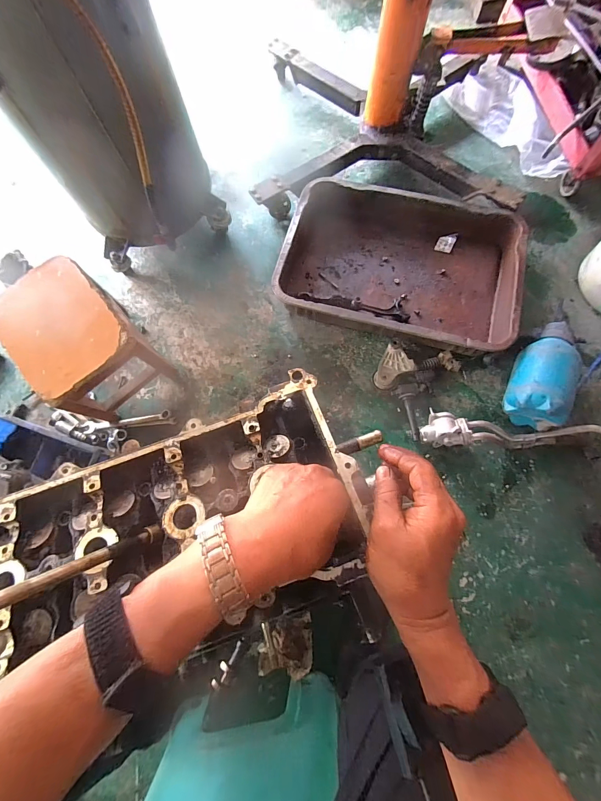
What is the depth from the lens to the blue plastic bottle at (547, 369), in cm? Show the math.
Edges: (564, 321), (533, 429)
True span across the line of sight ≈ 27.7 cm
Span in the image = √((564 - 533)² + (429 - 321)²) = 112 px
Focal length ≈ 330 px
Distance from the camera = focal length × true span / span in the image = 330 × 27.7 / 112 = 81.6 cm
